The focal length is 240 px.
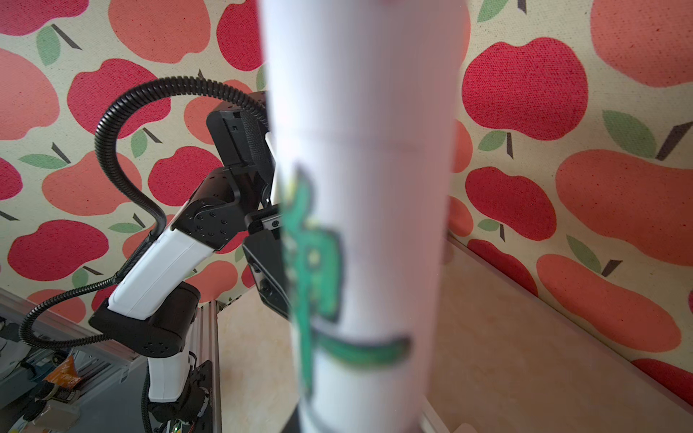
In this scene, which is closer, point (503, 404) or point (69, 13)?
point (503, 404)

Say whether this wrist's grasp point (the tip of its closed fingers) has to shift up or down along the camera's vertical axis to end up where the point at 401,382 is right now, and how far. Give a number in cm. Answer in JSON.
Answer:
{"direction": "down", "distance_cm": 1.8}

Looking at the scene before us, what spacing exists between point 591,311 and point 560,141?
1.042 ft

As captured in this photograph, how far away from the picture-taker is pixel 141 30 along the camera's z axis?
1.698 ft

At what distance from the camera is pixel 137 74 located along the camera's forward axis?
0.54m

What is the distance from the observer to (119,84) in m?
0.54

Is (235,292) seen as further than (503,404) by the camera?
Yes

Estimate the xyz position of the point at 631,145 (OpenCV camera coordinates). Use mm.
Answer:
(347, -73, 296)

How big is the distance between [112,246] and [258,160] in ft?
2.35

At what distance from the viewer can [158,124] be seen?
1.962 ft

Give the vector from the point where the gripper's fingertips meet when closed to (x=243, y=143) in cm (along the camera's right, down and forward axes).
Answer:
(-10.5, -11.2, 14.6)

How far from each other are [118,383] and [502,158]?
3.911 feet

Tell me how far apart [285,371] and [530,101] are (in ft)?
2.36

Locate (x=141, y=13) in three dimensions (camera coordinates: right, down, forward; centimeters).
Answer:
(-43.5, -38.3, 50.8)

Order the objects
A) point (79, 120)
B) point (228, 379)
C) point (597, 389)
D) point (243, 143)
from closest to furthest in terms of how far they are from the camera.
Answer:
point (243, 143) → point (597, 389) → point (79, 120) → point (228, 379)

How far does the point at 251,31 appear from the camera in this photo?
0.61 metres

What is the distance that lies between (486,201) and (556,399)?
1.127ft

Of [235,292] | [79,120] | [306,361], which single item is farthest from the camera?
[235,292]

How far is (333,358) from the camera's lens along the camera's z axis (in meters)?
0.10

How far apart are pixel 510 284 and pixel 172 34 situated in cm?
93.1

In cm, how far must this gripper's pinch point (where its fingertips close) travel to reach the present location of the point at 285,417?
58.5

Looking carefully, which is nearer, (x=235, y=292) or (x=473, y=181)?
(x=473, y=181)

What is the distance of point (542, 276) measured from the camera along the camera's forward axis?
0.51m

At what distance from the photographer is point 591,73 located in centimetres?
29.5

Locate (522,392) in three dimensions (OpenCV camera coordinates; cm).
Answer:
(30.2, 29.8, 42.2)

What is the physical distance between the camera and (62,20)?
1.531 ft

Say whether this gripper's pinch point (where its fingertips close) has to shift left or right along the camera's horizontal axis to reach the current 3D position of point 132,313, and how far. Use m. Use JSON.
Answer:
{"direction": "left", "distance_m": 0.268}
